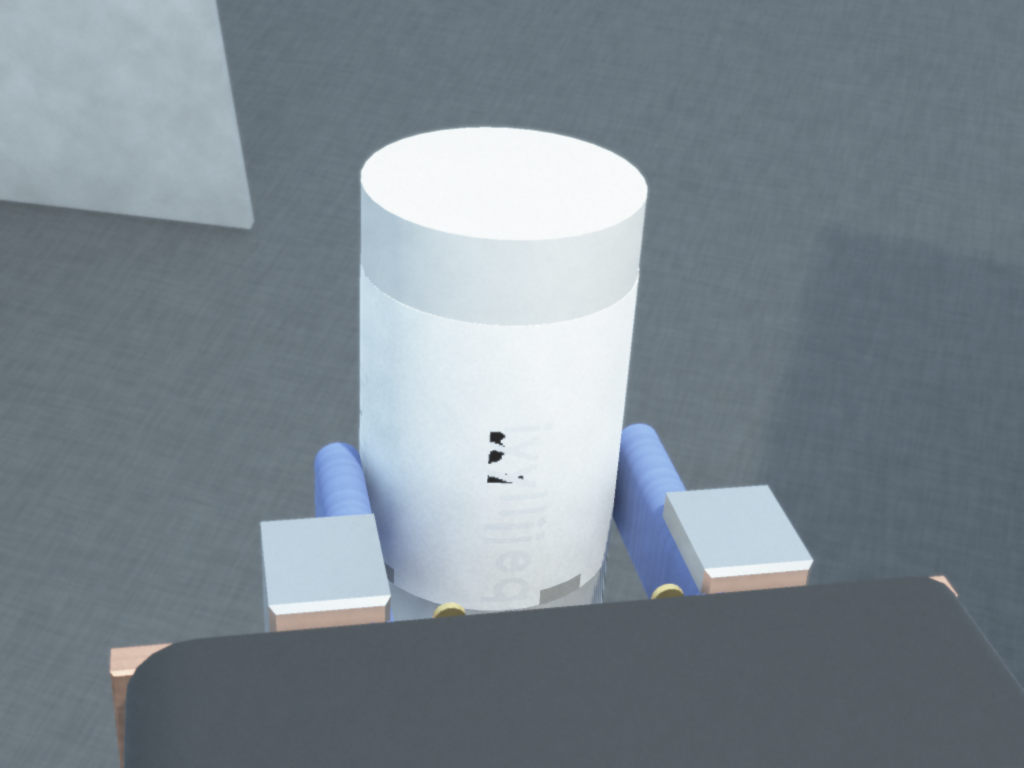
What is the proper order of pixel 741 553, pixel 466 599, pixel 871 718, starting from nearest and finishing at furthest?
1. pixel 871 718
2. pixel 741 553
3. pixel 466 599

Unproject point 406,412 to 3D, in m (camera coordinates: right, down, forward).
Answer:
(-0.018, 0.005, 0.249)

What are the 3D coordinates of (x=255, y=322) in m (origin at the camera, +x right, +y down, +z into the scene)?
(-0.267, -0.064, 1.546)

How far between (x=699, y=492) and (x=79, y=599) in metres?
1.143

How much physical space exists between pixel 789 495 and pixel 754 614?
1.185m

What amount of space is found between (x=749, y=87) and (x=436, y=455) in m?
1.649

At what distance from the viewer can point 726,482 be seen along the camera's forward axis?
1.391 m

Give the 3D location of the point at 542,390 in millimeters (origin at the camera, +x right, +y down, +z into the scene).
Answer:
(5, 1, 242)

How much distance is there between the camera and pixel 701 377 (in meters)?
1.486

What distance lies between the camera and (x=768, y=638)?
21.4cm

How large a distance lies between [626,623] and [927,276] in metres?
1.444

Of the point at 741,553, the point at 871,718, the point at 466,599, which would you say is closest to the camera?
the point at 871,718

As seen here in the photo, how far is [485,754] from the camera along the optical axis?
0.626 feet

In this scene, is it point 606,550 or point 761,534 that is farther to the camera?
point 606,550

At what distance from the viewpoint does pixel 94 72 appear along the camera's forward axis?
1.525 meters

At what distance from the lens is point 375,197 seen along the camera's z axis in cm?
23.8

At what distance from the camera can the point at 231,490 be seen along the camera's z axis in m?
1.390

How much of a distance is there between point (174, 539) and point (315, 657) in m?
1.184

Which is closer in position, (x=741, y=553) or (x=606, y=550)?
(x=741, y=553)

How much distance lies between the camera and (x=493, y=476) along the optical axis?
0.818ft

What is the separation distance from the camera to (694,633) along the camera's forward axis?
21.4 cm

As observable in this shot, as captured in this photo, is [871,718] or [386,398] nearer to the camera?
[871,718]

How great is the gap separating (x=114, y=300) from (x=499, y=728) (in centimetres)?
144.4
